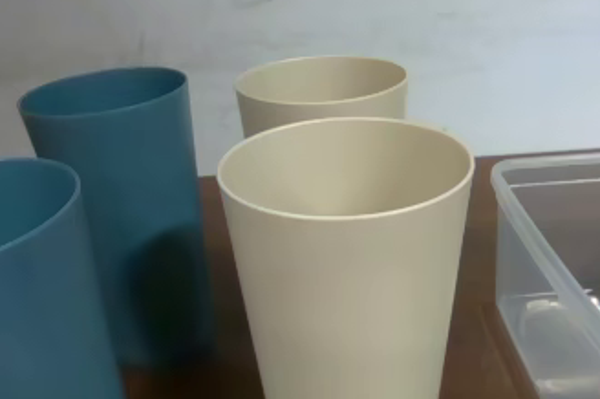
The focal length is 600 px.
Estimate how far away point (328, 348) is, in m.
0.204
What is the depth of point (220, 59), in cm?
57.3
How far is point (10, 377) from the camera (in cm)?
18.8
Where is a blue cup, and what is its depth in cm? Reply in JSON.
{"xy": [108, 118], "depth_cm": 28.2}
